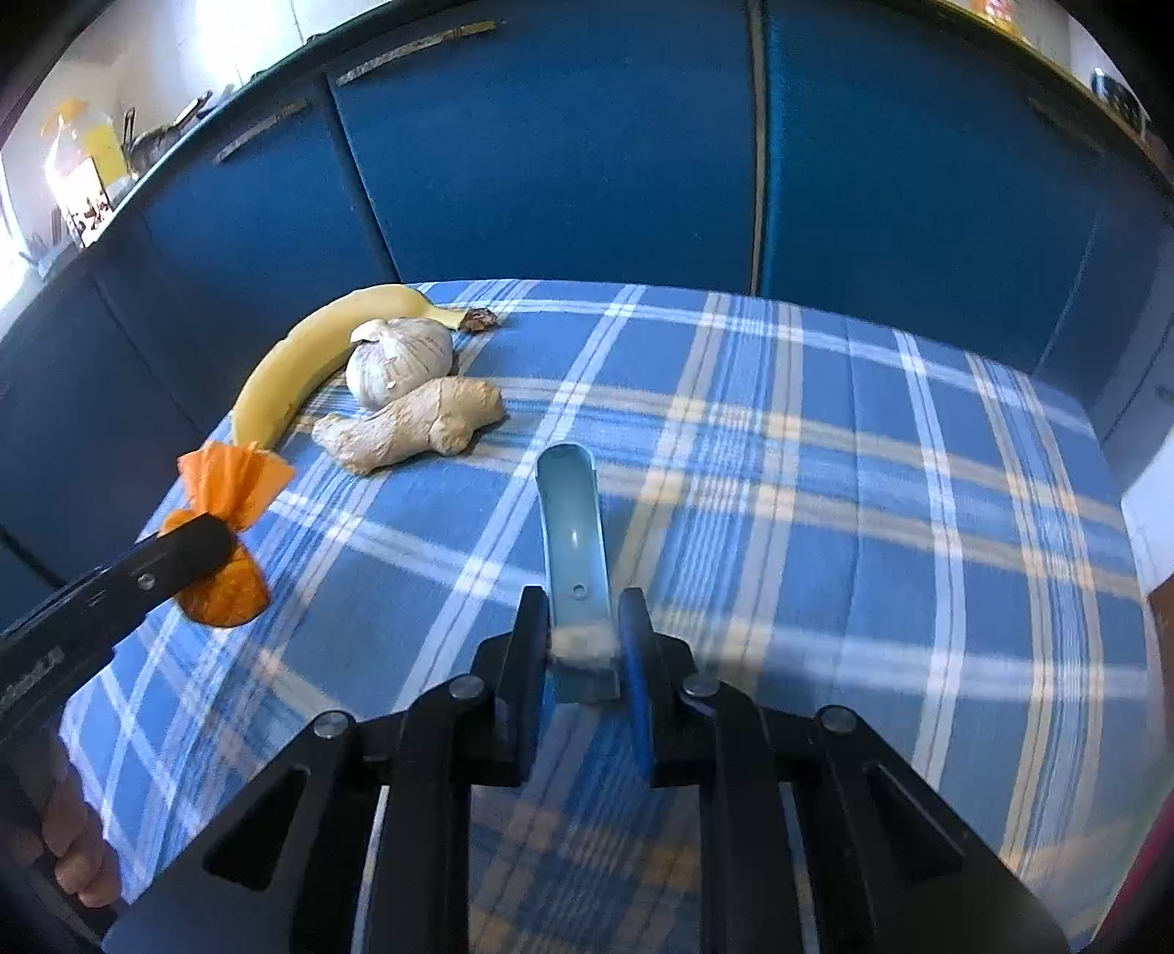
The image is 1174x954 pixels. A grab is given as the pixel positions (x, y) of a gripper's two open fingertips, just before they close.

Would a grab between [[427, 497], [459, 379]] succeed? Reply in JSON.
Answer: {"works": true}

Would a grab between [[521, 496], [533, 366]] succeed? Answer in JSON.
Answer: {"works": false, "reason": "misses"}

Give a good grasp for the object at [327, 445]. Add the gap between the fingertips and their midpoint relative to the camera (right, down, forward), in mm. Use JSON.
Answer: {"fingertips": [[332, 517], [384, 394]], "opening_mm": 72, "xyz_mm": [-100, -16, 183]}

